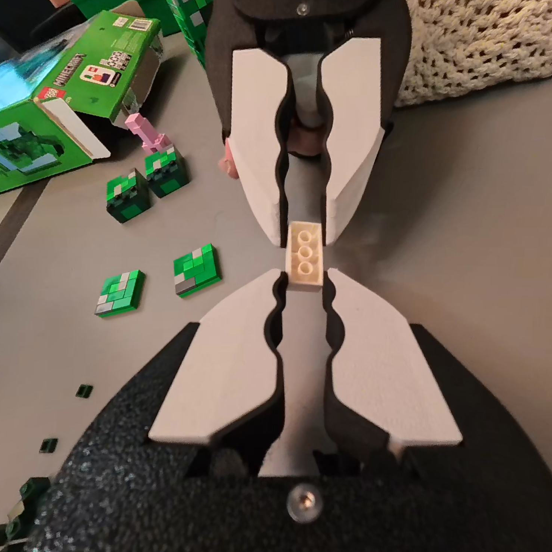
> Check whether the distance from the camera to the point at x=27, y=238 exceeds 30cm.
yes
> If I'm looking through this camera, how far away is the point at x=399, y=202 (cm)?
19.1cm
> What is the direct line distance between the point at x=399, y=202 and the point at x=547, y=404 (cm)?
13.2cm
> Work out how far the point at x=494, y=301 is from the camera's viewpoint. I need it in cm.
13.7cm
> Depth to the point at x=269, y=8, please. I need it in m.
0.144m
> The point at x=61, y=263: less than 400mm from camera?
yes
